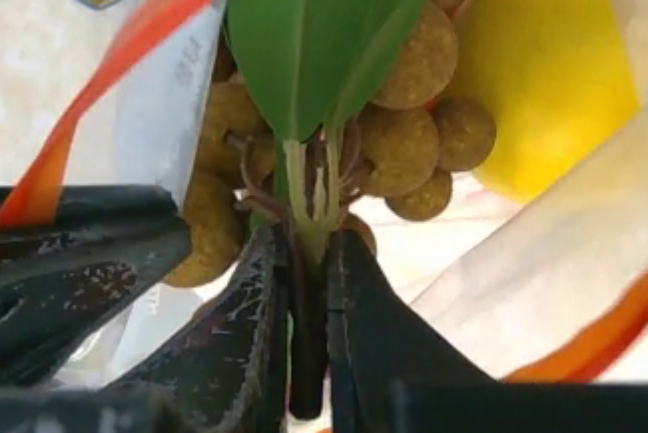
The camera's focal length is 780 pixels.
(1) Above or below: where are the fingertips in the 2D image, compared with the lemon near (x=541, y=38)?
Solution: below
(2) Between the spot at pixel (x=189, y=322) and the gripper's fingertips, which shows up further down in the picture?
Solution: the spot at pixel (x=189, y=322)
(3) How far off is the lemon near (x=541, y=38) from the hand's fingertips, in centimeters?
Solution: about 10.6 cm
